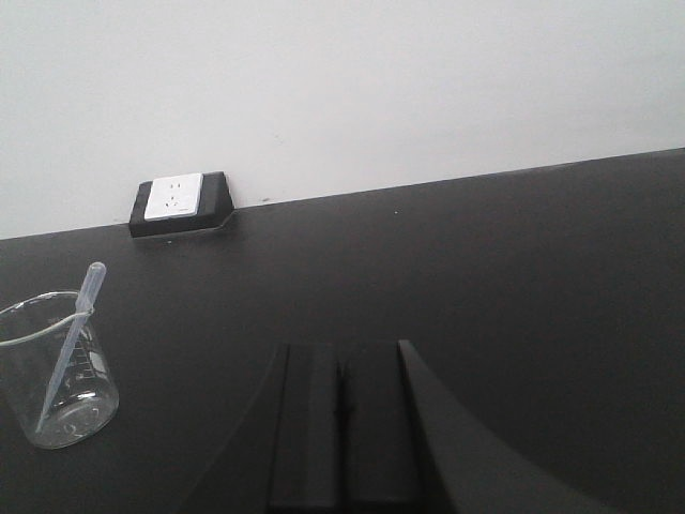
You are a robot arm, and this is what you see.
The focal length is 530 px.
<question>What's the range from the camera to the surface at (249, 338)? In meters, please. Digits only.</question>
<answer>0.489</answer>
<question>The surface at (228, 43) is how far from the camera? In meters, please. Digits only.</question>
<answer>0.797</answer>
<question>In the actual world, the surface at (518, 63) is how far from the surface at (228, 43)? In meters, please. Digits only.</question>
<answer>0.433</answer>
